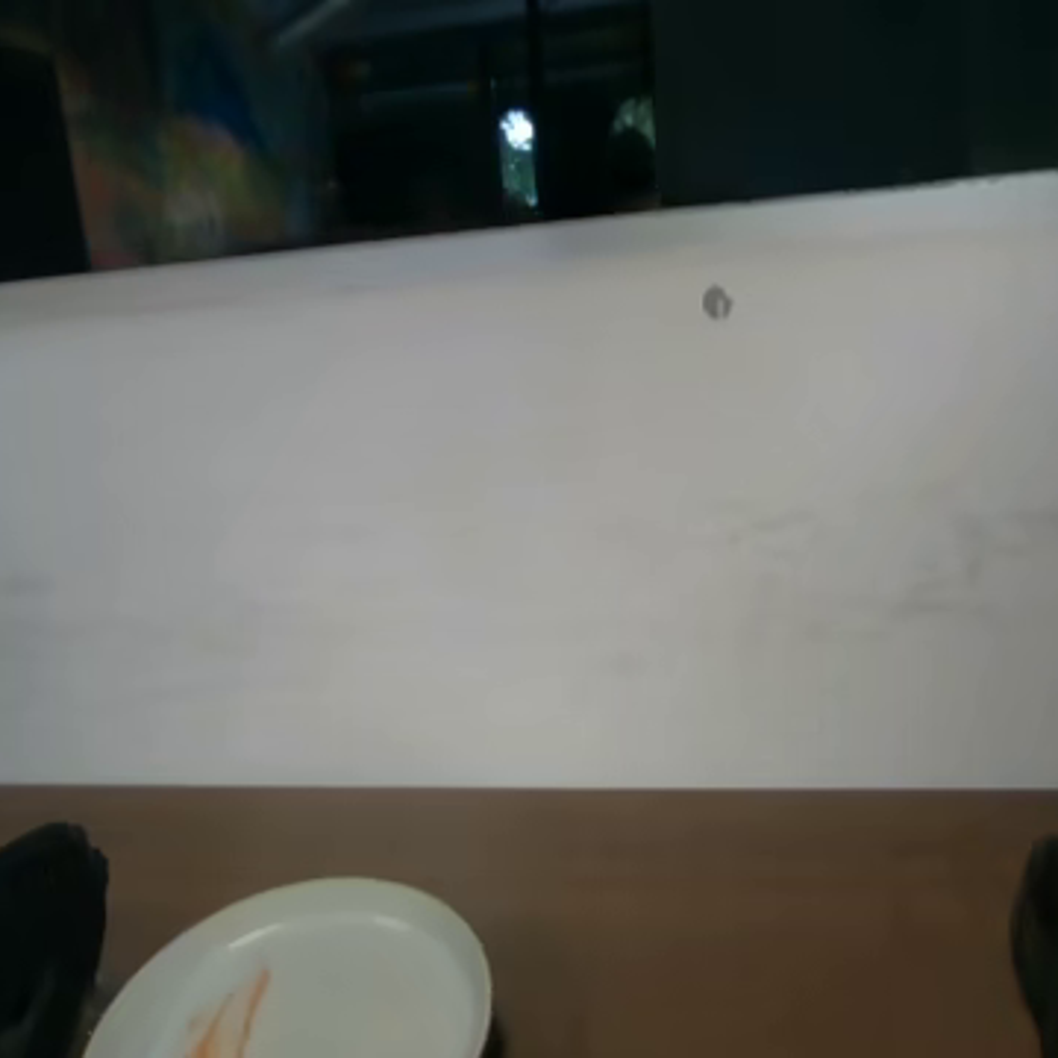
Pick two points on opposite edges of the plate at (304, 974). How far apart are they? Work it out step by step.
Actual size ≈ 17.6 cm
Edges: (145, 966), (489, 966)
Size in the image = 489 - 145 = 344 px
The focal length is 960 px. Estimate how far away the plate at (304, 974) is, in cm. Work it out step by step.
Depth = focal length · actual size / size in the image = 960 · 17.6 / 344 = 49.1 cm
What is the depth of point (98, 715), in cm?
74.1
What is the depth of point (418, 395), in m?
0.635
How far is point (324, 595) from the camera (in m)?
0.683
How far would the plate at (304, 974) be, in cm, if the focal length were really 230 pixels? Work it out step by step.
Depth = focal length · actual size / size in the image = 230 · 17.6 / 344 = 11.8 cm
